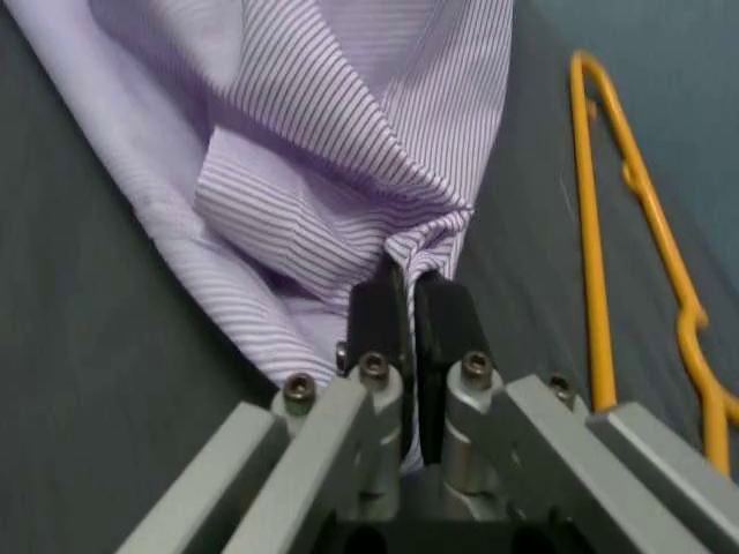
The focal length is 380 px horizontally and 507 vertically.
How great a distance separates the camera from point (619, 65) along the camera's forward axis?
465 mm
